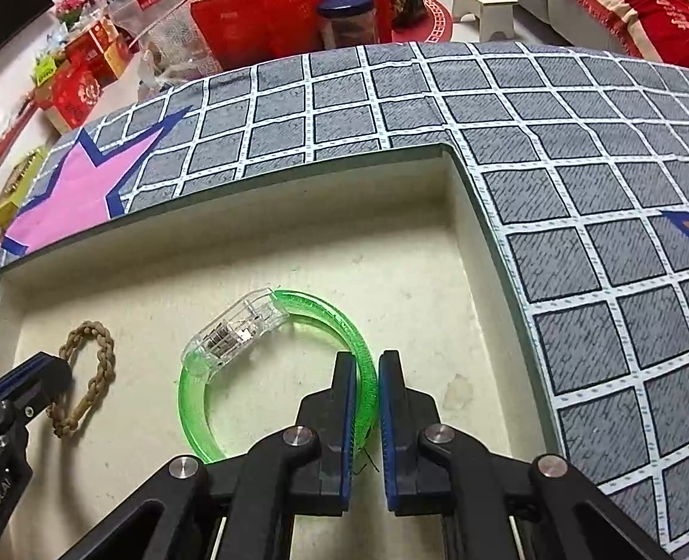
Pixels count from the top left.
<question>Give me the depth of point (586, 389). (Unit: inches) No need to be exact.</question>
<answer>About 5 inches.</answer>
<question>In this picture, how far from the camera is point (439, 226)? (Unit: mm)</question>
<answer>About 158 millimetres.</answer>
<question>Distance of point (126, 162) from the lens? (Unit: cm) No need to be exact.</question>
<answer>About 25 centimetres.</answer>
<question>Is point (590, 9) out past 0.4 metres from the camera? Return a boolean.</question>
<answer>True</answer>
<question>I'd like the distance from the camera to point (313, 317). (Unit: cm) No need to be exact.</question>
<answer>About 14 centimetres.</answer>
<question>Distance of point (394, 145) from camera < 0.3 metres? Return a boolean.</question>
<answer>True</answer>
